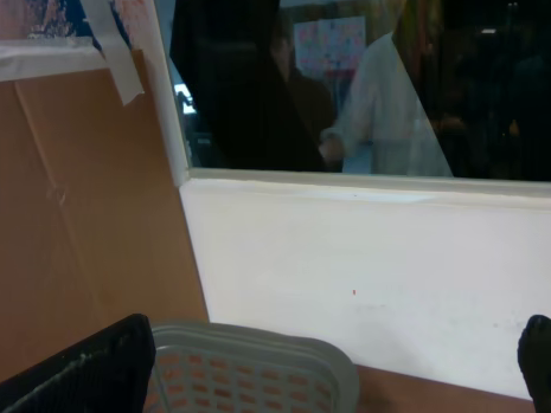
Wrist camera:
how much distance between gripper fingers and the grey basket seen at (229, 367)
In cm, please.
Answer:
41.6 cm, roughly.
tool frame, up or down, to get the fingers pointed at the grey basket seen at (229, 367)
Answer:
Go down.
